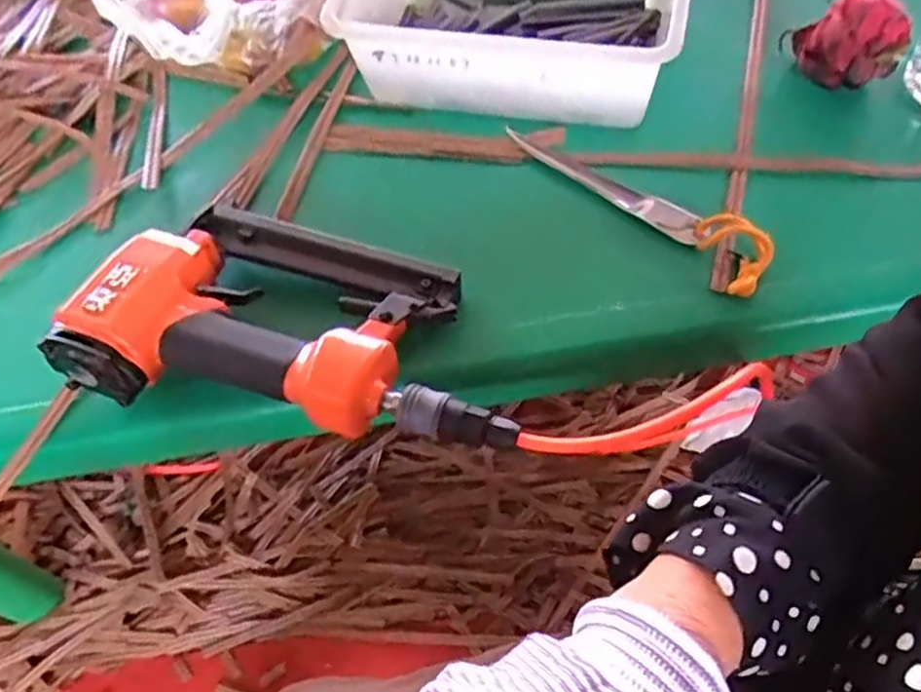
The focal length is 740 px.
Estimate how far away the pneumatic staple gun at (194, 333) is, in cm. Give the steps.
Endpoints: (40, 349), (459, 273)
Actual size ≈ 26.7 cm
Size in pixels = √((459 − 40)² + (349 − 273)²) = 426 px
Depth = focal length × actual size / size in pixels = 740 × 26.7 / 426 = 46.4 cm
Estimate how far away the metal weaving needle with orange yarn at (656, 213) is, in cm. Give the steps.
Endpoints: (507, 127), (751, 296)
Actual size ≈ 21.6 cm
Size in pixels = √((751 − 507)² + (296 − 127)²) = 297 px
Depth = focal length × actual size / size in pixels = 740 × 21.6 / 297 = 53.8 cm
